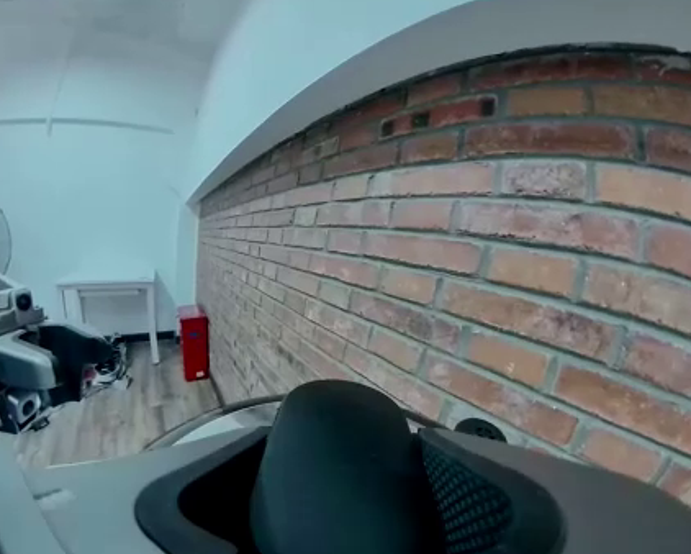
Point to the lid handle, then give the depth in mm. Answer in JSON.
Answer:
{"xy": [333, 479], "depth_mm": 68}

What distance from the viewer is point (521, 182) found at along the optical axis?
27.5 cm

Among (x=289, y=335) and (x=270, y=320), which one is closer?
(x=289, y=335)

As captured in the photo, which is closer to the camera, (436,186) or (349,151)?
(436,186)

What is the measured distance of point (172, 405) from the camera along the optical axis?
4.357 feet

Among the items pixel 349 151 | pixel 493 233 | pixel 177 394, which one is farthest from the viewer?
pixel 177 394

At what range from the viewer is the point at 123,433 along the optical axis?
98.1 cm

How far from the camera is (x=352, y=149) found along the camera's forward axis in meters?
0.53

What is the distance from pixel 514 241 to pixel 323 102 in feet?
1.49

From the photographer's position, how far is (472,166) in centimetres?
32.7

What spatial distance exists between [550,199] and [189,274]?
2675 millimetres

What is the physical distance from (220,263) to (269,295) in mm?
780

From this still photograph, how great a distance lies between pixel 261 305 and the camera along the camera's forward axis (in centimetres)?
88.2

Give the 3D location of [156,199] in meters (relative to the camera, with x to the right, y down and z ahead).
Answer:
(-1.789, -0.794, 2.007)

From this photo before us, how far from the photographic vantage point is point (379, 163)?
466 millimetres

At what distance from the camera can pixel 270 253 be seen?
82.7cm

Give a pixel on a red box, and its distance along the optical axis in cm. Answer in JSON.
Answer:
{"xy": [195, 345], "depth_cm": 164.4}

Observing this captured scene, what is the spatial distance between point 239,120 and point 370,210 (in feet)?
2.11

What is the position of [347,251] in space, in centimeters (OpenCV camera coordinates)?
(0.5, -5.4, 52.2)
